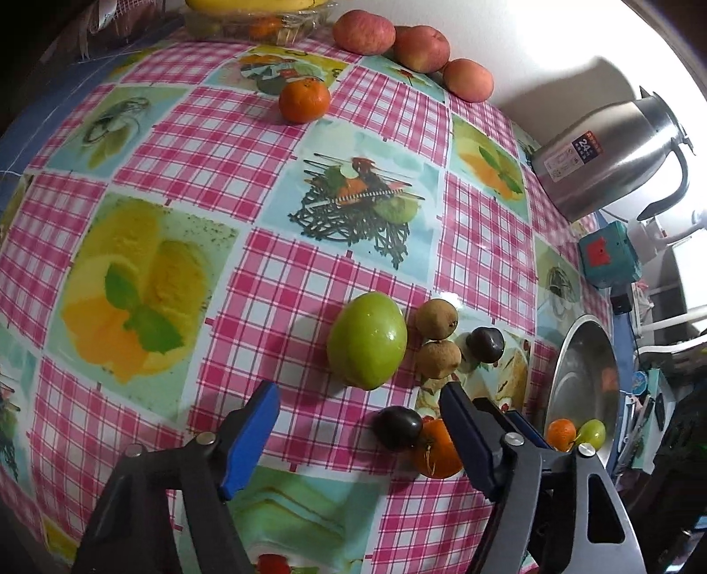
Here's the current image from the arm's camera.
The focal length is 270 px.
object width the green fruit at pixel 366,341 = 3.7 cm.
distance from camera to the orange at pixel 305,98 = 14.8 cm.
